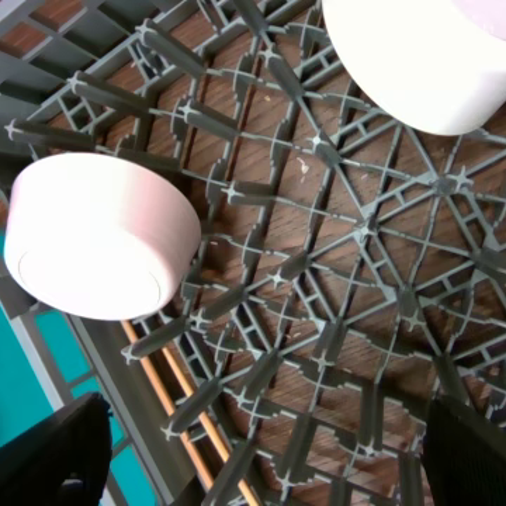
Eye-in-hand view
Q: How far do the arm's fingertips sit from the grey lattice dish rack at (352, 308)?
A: approx 0.236 m
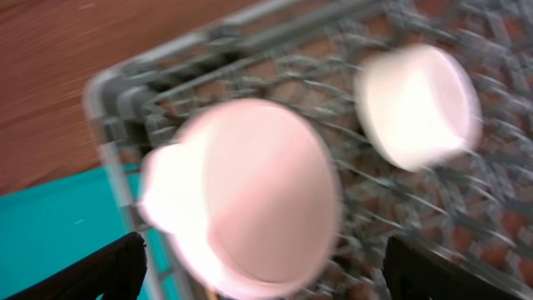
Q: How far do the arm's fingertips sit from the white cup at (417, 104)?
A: approx 0.180 m
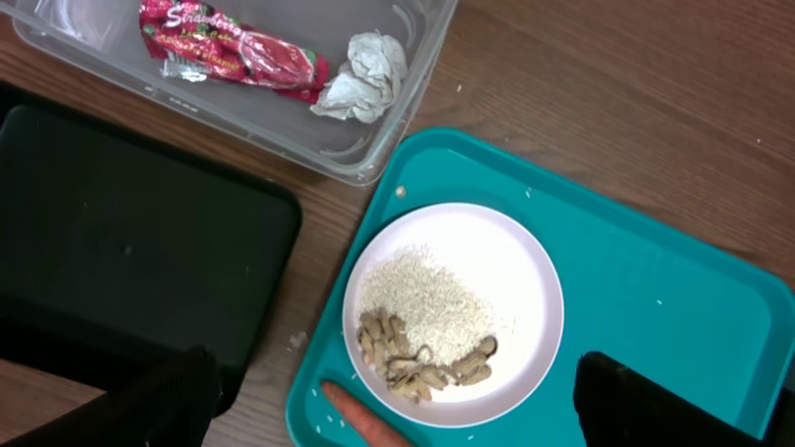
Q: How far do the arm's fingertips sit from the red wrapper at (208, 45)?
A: approx 0.307 m
